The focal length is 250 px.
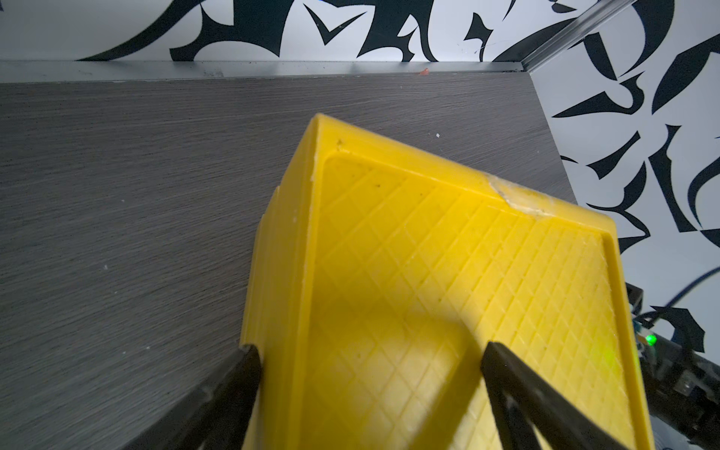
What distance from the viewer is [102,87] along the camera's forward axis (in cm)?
23.4

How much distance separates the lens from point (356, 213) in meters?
0.09

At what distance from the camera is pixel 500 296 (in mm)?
108

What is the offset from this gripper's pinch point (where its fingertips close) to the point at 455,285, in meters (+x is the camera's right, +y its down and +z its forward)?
(0.035, -0.025, 0.004)

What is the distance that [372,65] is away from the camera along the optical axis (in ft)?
1.36

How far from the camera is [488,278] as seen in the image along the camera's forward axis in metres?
0.11

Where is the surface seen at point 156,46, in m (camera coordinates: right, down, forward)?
(-0.220, -0.166, 0.262)

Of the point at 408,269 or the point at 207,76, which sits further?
the point at 207,76

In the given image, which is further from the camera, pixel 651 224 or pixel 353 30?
pixel 651 224

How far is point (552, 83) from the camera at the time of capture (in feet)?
2.18

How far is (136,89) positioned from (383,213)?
0.30m

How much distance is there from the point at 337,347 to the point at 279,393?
0.02 metres

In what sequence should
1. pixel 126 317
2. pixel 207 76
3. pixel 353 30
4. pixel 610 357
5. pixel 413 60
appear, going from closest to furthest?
pixel 610 357 < pixel 126 317 < pixel 207 76 < pixel 353 30 < pixel 413 60

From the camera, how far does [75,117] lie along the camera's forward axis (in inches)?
8.75

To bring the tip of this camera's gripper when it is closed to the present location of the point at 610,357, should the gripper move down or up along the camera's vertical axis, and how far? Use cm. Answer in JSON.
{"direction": "down", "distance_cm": 2.1}

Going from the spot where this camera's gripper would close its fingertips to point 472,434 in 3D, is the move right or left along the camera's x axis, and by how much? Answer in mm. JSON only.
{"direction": "right", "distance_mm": 37}

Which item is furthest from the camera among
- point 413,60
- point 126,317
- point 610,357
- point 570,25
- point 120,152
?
point 570,25

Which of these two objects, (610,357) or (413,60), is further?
(413,60)

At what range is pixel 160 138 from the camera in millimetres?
248

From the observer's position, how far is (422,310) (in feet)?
0.30

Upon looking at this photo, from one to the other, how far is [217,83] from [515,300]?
1.115 feet

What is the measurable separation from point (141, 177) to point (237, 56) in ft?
0.57

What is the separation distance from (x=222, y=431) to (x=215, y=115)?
28.8 cm

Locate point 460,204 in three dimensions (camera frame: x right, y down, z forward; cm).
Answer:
(4.0, -0.5, 10.9)

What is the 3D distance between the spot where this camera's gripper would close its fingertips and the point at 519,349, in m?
0.07

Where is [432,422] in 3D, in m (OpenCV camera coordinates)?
(0.022, 0.065, 0.085)

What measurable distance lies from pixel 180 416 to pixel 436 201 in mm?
102
